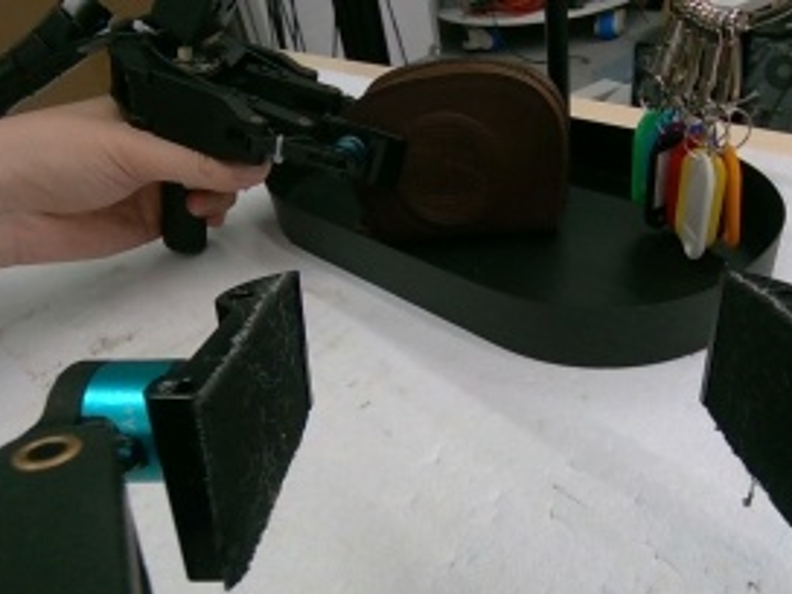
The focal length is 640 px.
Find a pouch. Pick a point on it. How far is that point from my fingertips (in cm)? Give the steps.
Where the fingertips would meet: at (507, 385), depth ≈ 11.2 cm
Pouch: at (476, 109), depth ≈ 29.3 cm
Forward = object depth - fingertip depth = 29.3 - 11.2 = 18.1 cm
Right of the fingertips ≈ 0.0 cm
Down from the fingertips ≈ -11.7 cm
Distance = √(forward² + right² + down²) = √(18.1² + 0.0² + (-11.7)²) = 21.6 cm
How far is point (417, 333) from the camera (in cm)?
28.2
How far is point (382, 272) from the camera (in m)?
0.300
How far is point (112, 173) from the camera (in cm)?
28.7
